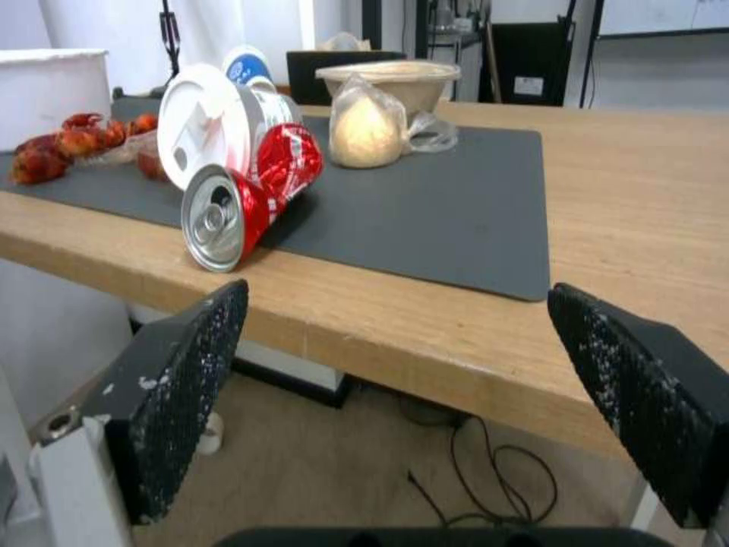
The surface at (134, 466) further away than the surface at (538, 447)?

No

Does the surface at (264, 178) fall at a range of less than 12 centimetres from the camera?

No

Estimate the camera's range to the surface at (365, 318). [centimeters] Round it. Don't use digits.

Nineteen centimetres

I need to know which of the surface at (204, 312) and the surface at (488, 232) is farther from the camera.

The surface at (488, 232)

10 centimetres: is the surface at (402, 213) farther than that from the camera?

Yes

